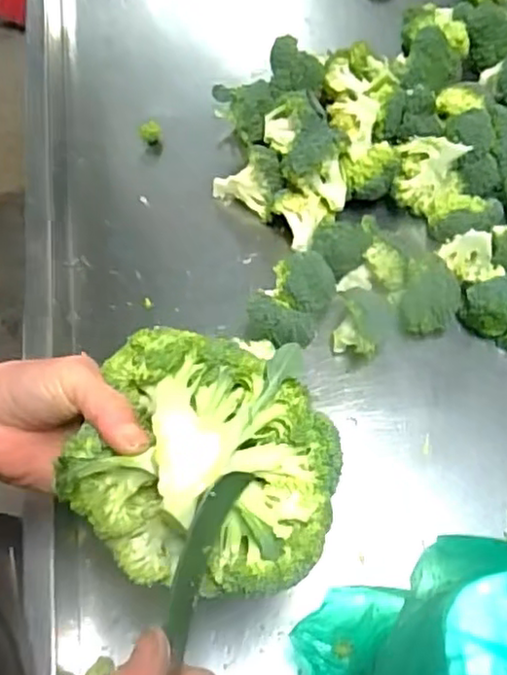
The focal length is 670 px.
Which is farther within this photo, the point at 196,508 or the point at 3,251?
the point at 3,251

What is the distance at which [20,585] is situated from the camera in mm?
415

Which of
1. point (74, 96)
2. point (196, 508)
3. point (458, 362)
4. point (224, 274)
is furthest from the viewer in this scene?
point (74, 96)

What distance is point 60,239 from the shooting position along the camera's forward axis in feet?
2.024

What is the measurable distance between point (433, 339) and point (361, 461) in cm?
11.9

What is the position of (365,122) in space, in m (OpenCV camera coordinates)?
(0.098, -0.186, 0.594)

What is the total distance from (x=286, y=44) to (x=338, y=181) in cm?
16.8

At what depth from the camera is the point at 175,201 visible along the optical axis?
2.052 feet

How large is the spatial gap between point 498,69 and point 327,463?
1.598 ft

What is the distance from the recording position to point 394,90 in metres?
0.617

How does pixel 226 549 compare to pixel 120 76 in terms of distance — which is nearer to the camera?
pixel 226 549

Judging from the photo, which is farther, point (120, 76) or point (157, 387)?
point (120, 76)

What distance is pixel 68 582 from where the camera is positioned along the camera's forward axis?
0.453 m

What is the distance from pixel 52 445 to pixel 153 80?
0.472 metres

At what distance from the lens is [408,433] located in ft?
1.598

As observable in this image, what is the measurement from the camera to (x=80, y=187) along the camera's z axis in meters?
0.660

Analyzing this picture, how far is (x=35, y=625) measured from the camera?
0.406 meters

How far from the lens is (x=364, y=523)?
1.506ft

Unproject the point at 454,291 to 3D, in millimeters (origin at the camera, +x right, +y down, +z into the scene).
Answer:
(153, -34, 500)

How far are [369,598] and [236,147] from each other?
43.8cm

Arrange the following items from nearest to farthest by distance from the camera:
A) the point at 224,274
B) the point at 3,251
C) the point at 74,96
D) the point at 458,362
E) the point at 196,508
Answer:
the point at 196,508 → the point at 458,362 → the point at 224,274 → the point at 74,96 → the point at 3,251

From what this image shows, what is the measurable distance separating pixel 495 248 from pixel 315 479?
0.970 feet

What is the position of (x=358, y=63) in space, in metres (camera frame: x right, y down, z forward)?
(0.096, -0.246, 0.624)
